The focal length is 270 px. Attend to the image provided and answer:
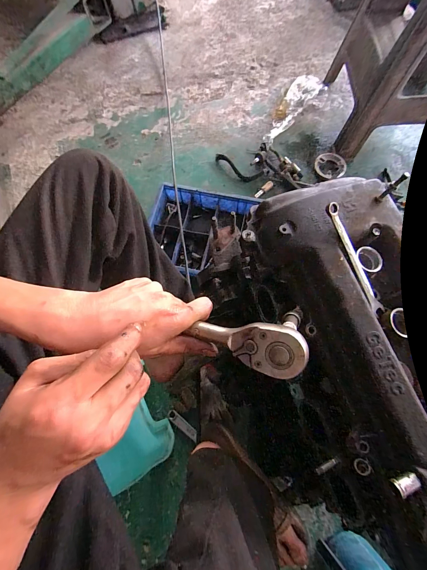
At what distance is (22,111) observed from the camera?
1290mm

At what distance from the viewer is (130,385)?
183 millimetres

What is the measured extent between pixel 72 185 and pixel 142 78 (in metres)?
1.260

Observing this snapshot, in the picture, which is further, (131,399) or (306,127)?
(306,127)

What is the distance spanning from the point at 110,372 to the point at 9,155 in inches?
57.89

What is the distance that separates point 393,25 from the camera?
94.7cm

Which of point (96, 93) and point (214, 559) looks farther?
point (96, 93)

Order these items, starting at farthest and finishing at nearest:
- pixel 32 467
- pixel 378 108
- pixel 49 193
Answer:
pixel 378 108, pixel 49 193, pixel 32 467

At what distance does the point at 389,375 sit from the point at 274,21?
1921mm

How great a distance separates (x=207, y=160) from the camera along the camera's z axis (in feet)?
3.819

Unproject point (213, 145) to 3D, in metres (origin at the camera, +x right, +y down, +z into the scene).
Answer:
(-0.001, -0.611, 1.188)

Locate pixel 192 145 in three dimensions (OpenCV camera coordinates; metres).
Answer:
(-0.094, -0.610, 1.194)

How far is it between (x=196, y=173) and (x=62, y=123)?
27.35 inches

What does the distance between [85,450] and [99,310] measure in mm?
100

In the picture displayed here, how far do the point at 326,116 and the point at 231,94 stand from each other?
0.453 m

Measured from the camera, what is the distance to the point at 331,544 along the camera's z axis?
2.212ft

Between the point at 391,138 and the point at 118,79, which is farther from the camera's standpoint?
the point at 118,79

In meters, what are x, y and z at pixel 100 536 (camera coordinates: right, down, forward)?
(-0.103, 0.231, 0.250)

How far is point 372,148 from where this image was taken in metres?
1.163

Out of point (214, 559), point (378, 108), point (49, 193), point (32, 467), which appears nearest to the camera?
point (32, 467)

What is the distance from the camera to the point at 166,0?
5.026 ft

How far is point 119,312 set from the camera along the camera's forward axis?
0.225 meters

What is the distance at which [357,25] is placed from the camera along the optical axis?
1.082 metres
